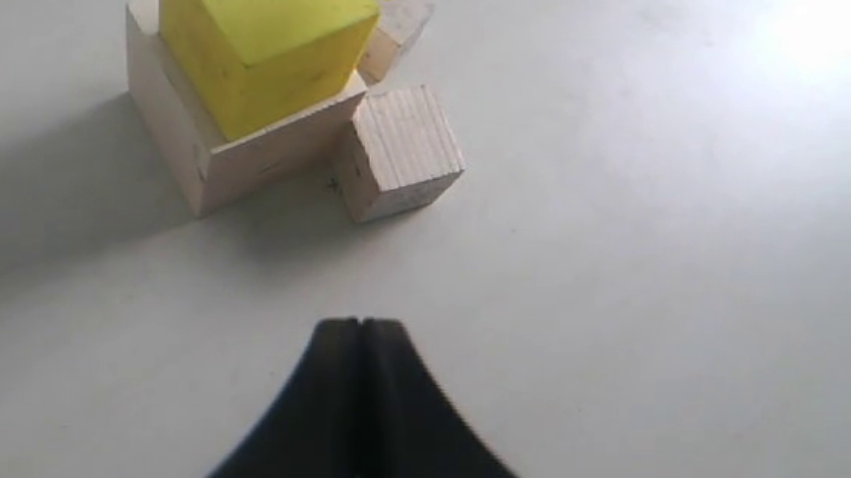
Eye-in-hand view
As a diptych made by cutting this image in two, which panel omits the yellow cube at (265, 49), right or left?
Answer: right
In a y-up frame laid over the photo, is the y component of the offset vector from the yellow cube at (265, 49) toward the small pale wooden cube at (397, 159) positive or negative?
Answer: negative
From the camera's view, is it untrue that the small pale wooden cube at (397, 159) is not to the left of the yellow cube at (265, 49)?
Answer: no
